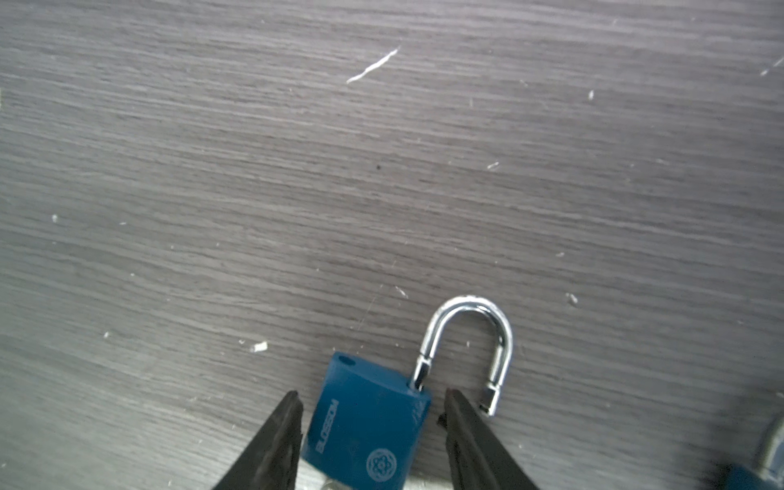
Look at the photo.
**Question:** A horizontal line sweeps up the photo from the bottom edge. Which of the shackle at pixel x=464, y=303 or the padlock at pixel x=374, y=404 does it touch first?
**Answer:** The padlock

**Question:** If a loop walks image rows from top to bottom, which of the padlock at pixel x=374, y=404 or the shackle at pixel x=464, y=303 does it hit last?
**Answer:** The padlock

